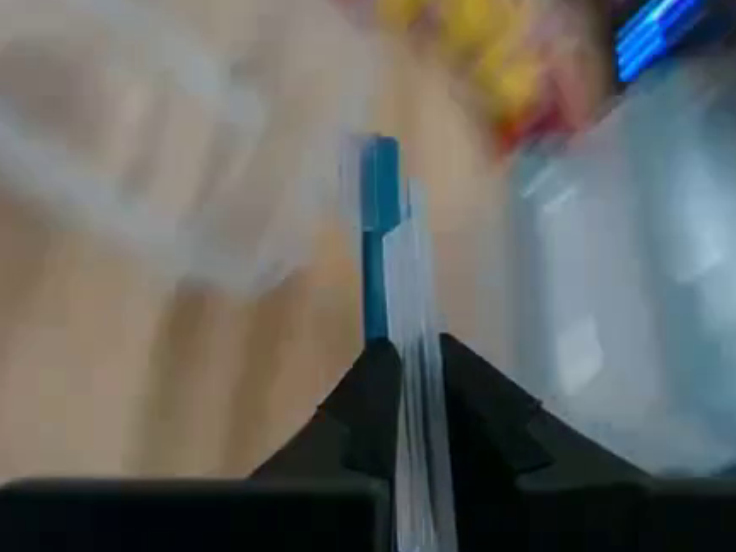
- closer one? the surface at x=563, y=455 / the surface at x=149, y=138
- the surface at x=563, y=455
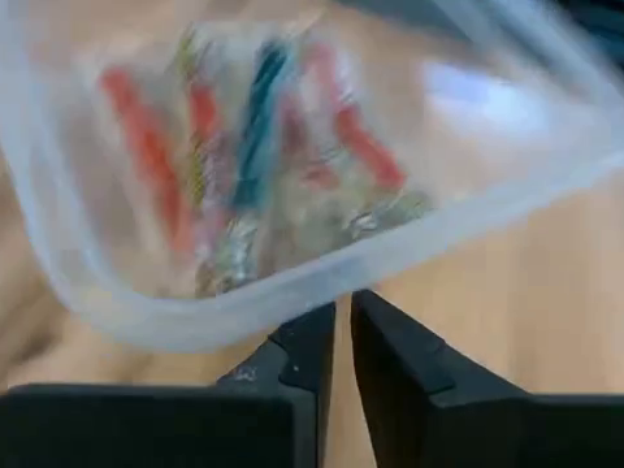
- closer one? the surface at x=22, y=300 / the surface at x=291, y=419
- the surface at x=291, y=419
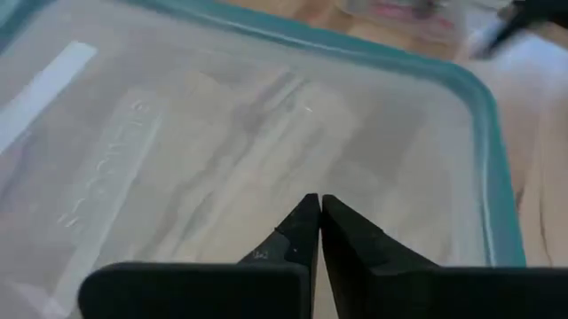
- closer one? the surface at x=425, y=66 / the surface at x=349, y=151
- the surface at x=349, y=151
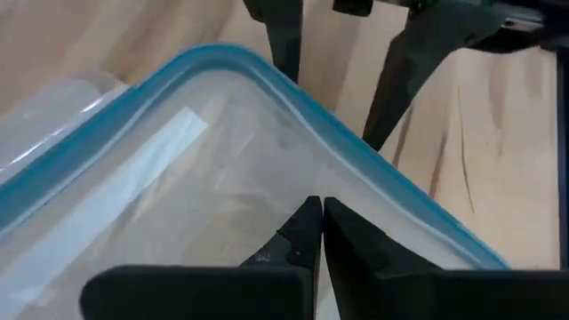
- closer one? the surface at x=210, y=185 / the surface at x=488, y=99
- the surface at x=210, y=185
